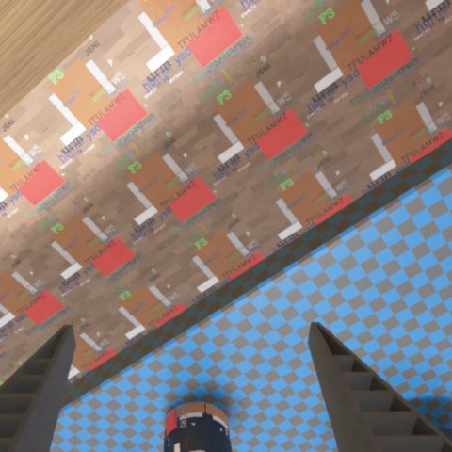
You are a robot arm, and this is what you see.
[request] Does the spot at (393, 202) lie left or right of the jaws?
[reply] Right.
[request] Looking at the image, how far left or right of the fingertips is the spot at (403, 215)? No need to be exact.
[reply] Right 140 millimetres.
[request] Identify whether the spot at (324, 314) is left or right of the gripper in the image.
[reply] Right.
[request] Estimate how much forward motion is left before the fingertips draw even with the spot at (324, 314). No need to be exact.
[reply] 129 millimetres.
